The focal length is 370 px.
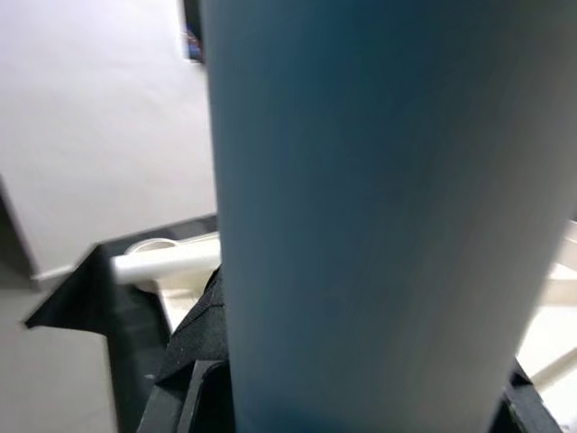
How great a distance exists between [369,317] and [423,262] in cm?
1.1

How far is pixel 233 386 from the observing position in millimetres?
62

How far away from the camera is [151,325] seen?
0.363 metres

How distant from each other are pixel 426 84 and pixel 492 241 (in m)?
0.022

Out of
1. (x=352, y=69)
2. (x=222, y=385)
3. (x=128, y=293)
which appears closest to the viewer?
(x=352, y=69)

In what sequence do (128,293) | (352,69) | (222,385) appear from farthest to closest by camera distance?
(128,293) → (222,385) → (352,69)

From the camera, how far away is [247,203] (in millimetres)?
52

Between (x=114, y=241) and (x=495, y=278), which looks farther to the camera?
(x=114, y=241)

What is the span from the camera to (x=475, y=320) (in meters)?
0.052

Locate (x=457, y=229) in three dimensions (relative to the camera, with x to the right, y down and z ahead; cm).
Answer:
(2.1, 0.2, 4.6)

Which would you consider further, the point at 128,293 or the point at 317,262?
the point at 128,293

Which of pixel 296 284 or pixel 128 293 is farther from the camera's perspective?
pixel 128 293

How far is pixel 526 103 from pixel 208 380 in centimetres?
6.0

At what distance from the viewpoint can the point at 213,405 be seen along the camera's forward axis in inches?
2.38

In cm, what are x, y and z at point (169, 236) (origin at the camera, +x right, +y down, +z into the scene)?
(-17.5, 3.5, 54.3)

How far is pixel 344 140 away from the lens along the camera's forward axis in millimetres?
43

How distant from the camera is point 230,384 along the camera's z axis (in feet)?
0.205

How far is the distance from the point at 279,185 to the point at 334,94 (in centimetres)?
1.3

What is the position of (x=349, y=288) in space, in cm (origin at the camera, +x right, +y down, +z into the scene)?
(0.8, 1.0, 5.0)

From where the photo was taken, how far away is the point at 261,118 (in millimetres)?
46

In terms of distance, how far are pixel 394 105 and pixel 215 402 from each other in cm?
5.4

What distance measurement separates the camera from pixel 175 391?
0.202 feet
